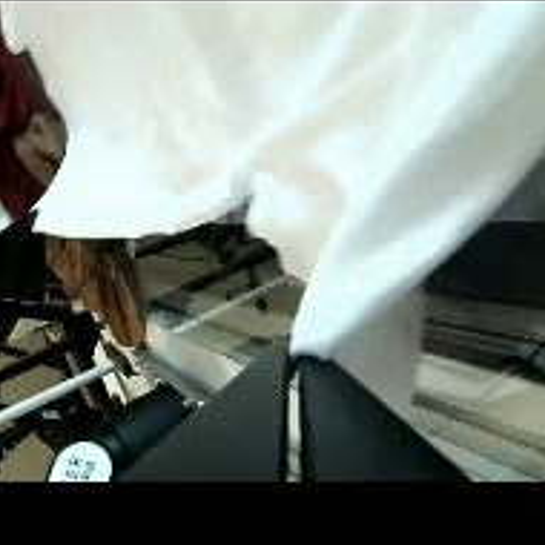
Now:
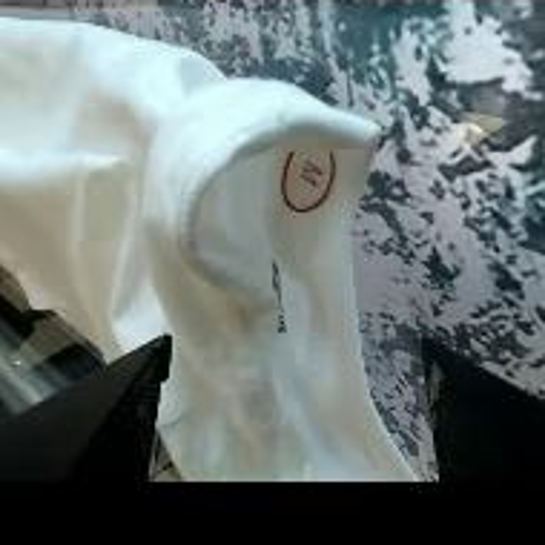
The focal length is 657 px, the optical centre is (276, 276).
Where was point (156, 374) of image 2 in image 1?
on the gripper
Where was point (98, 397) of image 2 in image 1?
on the gripper
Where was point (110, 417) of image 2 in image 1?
on the gripper
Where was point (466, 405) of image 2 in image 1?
on the gripper
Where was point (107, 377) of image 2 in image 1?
on the gripper
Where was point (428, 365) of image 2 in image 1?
on the gripper
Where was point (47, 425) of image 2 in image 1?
on the gripper
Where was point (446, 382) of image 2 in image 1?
on the gripper
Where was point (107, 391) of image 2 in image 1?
on the gripper
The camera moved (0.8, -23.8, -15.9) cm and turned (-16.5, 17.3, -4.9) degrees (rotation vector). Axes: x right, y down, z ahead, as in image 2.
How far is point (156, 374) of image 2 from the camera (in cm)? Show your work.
In image 1: it moves with the camera, so can't triangulate
Depth by eye ≈ 15.2 cm
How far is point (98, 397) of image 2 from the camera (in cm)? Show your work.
In image 1: it moves with the camera, so can't triangulate
Depth by eye ≈ 12.7 cm
